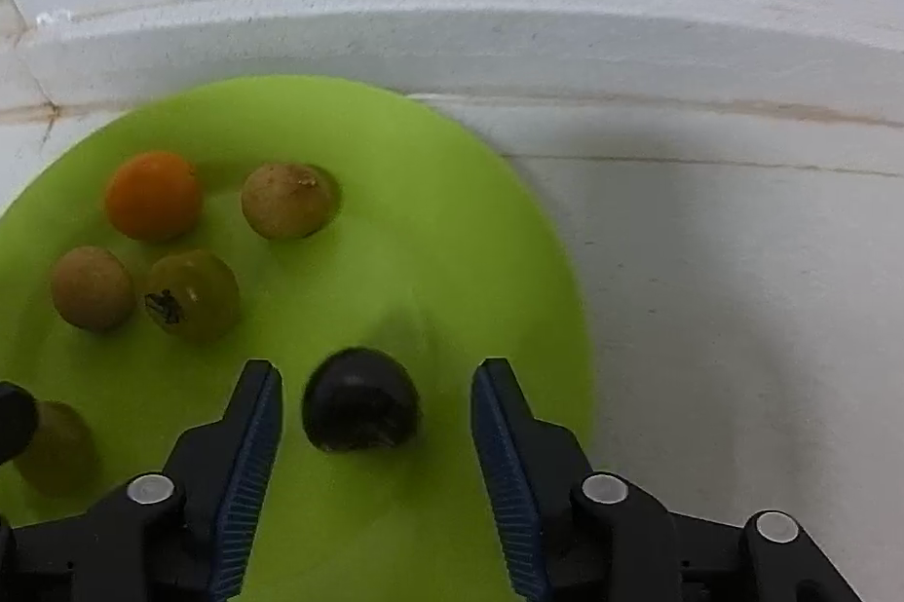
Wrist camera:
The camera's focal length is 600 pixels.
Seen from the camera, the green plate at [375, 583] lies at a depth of 13.1 cm.
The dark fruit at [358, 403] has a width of 2.9 cm.
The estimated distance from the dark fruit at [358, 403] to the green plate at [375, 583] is 4.8 cm.
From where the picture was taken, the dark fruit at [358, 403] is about 14.2 cm away.
